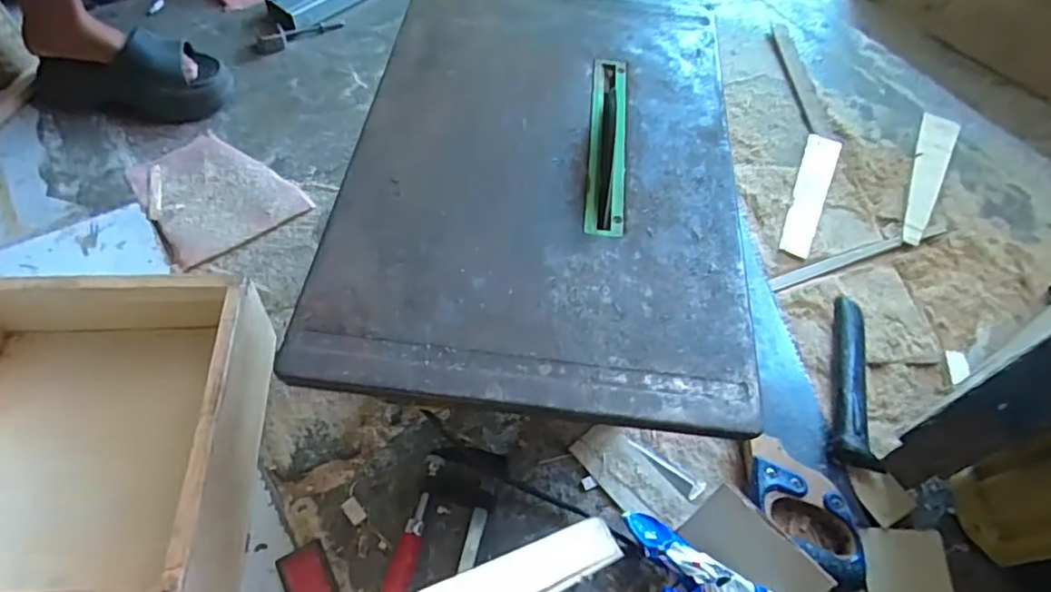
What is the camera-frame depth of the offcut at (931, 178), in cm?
88.6
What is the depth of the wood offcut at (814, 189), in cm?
83.2
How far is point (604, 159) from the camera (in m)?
0.546
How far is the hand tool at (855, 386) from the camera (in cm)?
67.7
